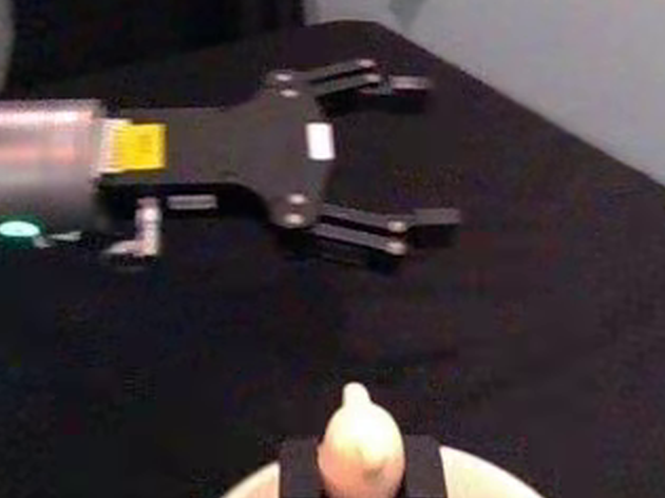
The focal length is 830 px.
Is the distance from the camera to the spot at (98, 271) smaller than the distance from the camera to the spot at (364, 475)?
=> no
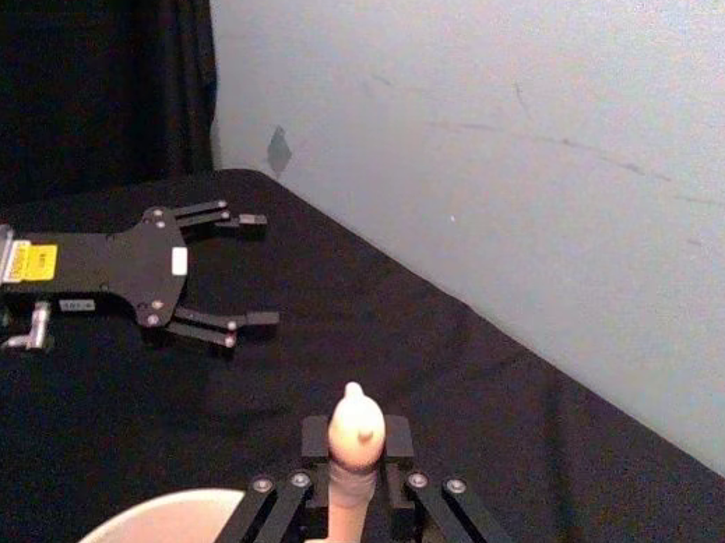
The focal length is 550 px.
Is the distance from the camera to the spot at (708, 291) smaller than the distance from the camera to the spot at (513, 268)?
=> yes
